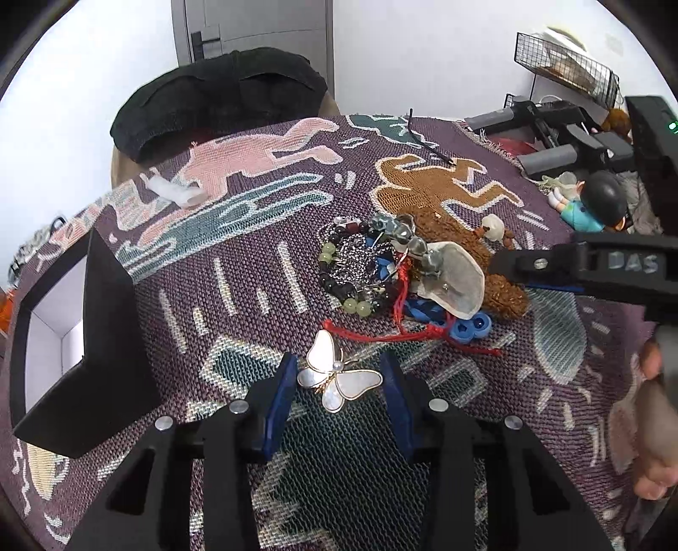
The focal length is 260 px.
Prompt: Nearer to camera: the white butterfly brooch at (337, 377), or the white wrapper at (176, 193)?
Response: The white butterfly brooch

Prompt: The woven purple cloth at (254, 271) or the black bag at (220, 97): which one is farther away from the camera?
Response: The black bag

Prompt: Relative to the camera, is the spot at (438, 157) farther off than the spot at (254, 326)? (Y/N)
Response: Y

Prompt: Where along the depth axis is the spot at (530, 355), counting from the camera?
Response: About 127 millimeters

Prompt: Which sits closer to the camera, the spot at (487, 102) or the spot at (462, 221), in this frame?
Response: The spot at (462, 221)

Prompt: Roughly how far is the woven purple cloth at (254, 271) from the black bag at (220, 97) in the actual scene?
Response: About 468 millimeters

Prompt: How far into the scene is the spot at (309, 393), counting from the camera?
Response: About 120 millimeters

Prompt: Distance between the white wrapper at (176, 193) and the spot at (309, 393) please
Response: About 246 millimeters

